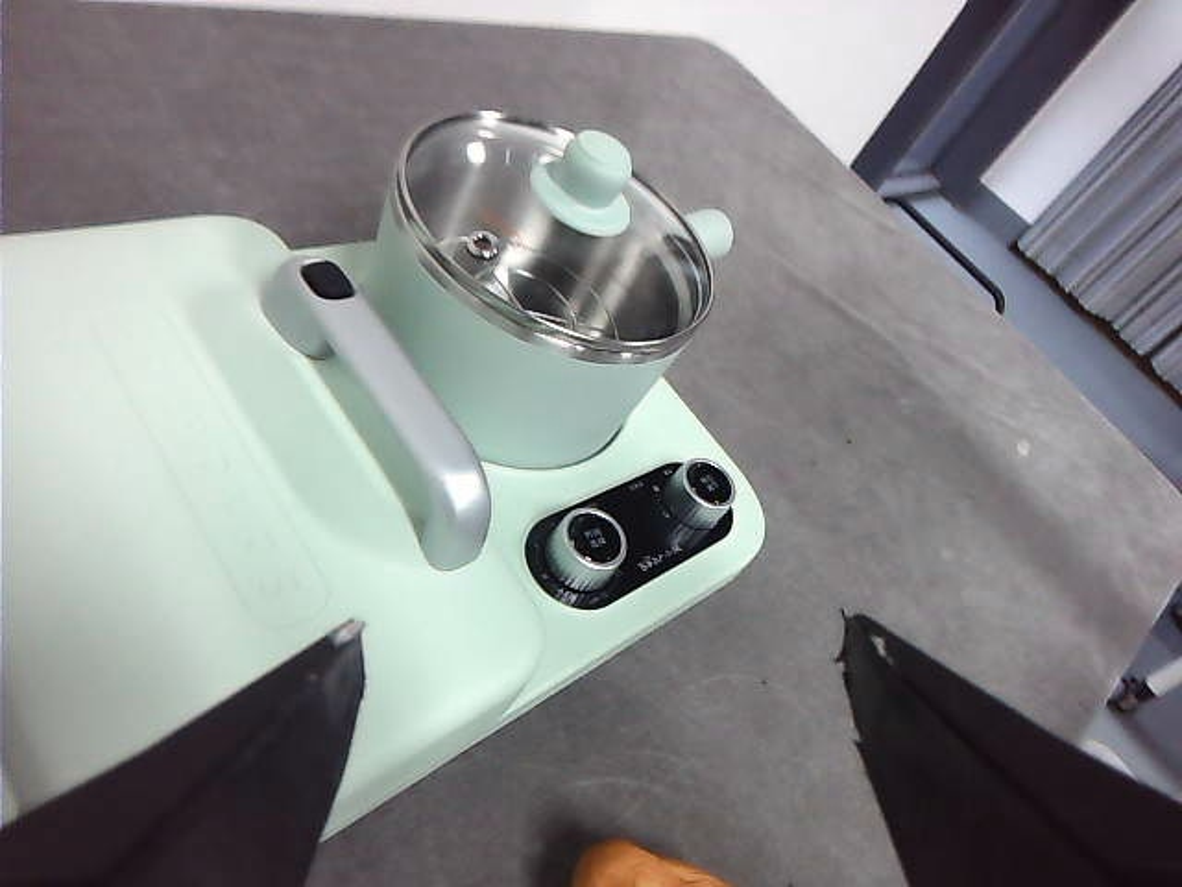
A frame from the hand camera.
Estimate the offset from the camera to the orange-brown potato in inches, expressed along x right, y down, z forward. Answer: [0.1, 6.5, 13.1]
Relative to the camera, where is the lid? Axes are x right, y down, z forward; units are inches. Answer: [-1.2, -4.0, 14.6]
